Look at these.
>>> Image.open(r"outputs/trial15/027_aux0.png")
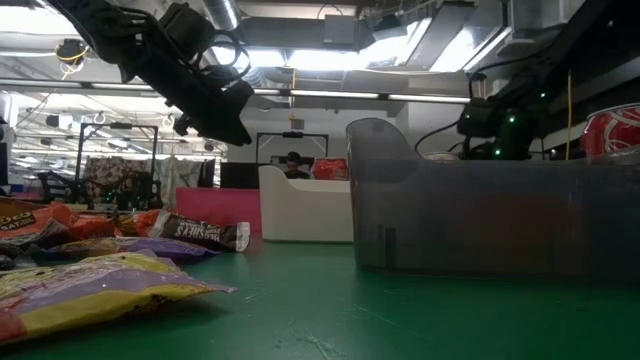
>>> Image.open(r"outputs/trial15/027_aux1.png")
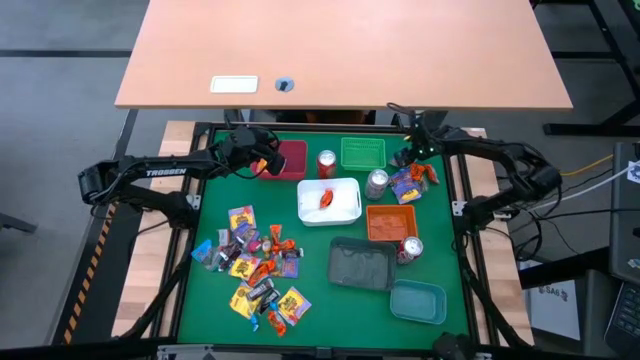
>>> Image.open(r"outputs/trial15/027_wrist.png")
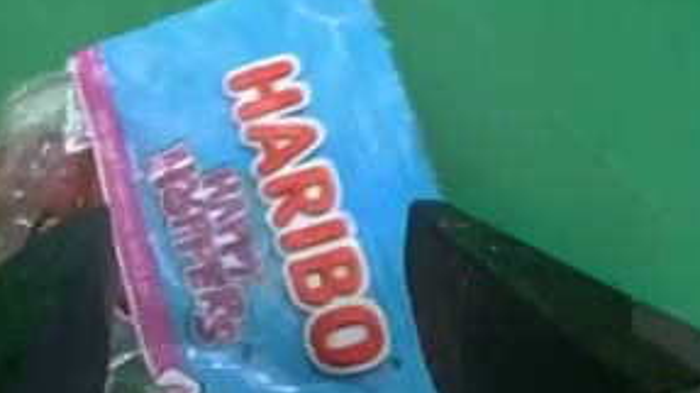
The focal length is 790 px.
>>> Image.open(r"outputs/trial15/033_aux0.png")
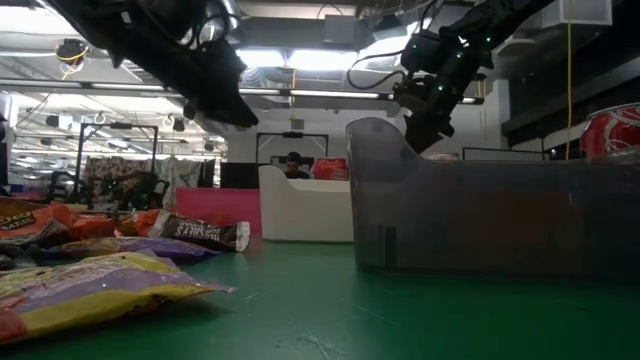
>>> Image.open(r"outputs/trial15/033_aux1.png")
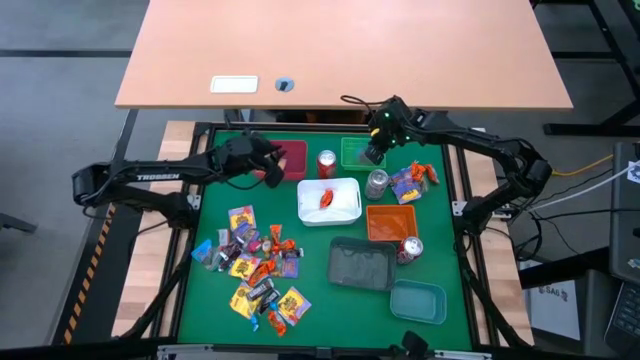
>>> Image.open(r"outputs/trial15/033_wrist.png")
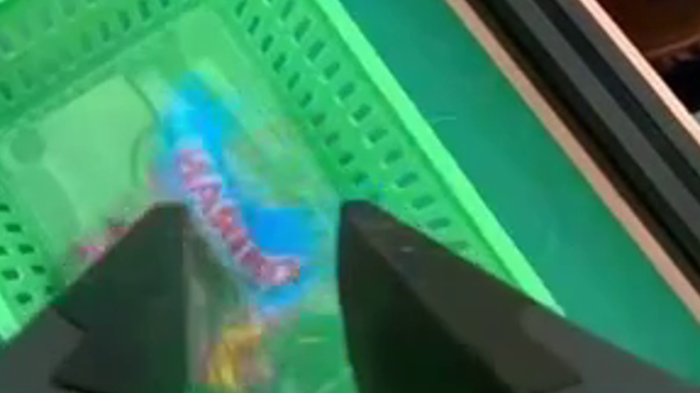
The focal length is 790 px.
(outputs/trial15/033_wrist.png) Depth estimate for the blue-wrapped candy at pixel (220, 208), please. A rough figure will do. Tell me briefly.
Around 234 mm.

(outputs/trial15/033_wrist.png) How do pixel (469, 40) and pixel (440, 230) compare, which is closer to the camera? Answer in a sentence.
Pixel (440, 230) sits closer.

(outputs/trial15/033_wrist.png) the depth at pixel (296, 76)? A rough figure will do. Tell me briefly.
Depth: 231 mm.

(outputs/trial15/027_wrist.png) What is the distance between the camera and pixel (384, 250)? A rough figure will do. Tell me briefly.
Roughly 117 mm from the viewpoint.

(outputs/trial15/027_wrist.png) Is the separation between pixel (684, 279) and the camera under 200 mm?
yes

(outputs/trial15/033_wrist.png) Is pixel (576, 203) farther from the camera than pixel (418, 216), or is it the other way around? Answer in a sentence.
Pixel (576, 203) is more distant.

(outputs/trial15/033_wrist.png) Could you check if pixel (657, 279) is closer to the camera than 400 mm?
yes

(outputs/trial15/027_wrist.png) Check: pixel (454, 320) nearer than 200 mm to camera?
yes

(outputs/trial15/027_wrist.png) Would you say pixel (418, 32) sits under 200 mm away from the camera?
yes

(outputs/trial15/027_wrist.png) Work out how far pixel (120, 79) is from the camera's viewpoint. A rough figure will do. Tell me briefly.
About 116 mm.

